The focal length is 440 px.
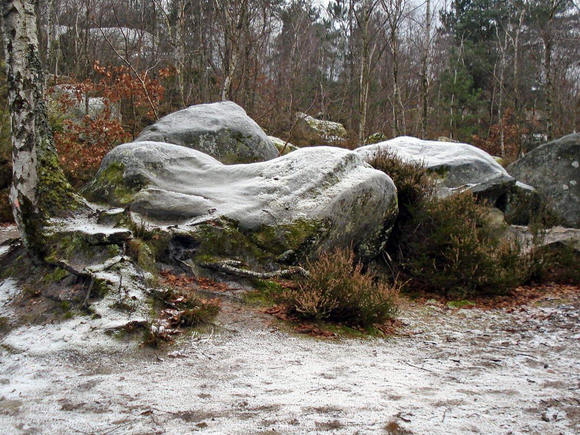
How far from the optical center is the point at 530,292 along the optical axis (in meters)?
7.12

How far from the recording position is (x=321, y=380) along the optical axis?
12.4ft

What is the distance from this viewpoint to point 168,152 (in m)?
6.89

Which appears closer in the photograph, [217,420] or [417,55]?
[217,420]

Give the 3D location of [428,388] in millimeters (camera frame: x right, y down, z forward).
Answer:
(1139, 1425, 3703)

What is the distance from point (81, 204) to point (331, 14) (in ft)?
84.8

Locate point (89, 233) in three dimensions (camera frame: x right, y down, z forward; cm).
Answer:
(-237, 19, 505)

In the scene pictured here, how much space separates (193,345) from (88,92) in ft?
36.1

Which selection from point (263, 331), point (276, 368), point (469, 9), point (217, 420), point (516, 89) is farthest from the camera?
point (469, 9)

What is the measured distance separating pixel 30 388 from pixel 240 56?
16.2m

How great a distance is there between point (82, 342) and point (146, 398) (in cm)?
118

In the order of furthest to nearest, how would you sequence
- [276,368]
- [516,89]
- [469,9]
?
[469,9], [516,89], [276,368]

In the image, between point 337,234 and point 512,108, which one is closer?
point 337,234

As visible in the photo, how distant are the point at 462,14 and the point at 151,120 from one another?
2134 cm

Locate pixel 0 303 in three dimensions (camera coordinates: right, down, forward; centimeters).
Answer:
(-314, 93, 455)

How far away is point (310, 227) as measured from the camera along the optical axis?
20.1 feet

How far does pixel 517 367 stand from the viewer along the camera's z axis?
4332 mm

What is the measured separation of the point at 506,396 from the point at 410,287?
3.70m

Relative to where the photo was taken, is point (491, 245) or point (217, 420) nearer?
point (217, 420)

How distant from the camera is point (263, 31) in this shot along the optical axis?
572 inches

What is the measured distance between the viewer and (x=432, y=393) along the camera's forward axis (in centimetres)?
361

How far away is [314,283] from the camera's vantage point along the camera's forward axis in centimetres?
531

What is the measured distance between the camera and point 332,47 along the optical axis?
96.5 ft
